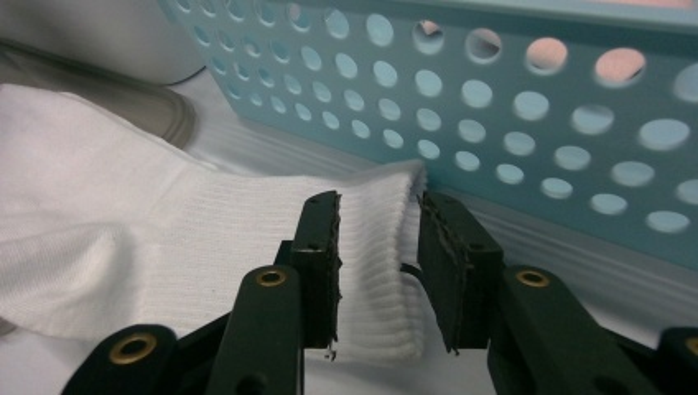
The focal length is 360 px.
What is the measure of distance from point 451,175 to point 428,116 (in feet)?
0.098

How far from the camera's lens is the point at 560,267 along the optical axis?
0.124 metres

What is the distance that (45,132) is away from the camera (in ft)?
0.623

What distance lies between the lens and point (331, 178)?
0.152 metres

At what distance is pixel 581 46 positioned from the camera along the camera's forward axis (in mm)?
78

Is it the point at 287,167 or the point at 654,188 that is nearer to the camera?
the point at 654,188

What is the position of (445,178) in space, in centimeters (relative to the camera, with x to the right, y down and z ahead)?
(4.0, -0.8, 14.4)

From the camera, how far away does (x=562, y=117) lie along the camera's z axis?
0.312 ft

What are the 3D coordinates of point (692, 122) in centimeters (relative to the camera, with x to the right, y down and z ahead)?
(7.7, -1.7, 7.9)

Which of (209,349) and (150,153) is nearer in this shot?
(209,349)

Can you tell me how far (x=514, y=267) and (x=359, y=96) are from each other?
0.084m

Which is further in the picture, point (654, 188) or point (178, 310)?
point (178, 310)

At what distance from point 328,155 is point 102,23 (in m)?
0.149

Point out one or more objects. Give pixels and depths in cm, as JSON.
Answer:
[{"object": "ribbed cuff", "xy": [379, 247], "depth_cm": 10.6}, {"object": "blue basket", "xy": [509, 106], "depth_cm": 10.1}]

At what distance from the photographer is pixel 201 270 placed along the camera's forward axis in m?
0.130

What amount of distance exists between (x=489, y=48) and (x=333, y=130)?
8.0cm

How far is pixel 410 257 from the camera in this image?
105mm

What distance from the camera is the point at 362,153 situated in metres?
0.162
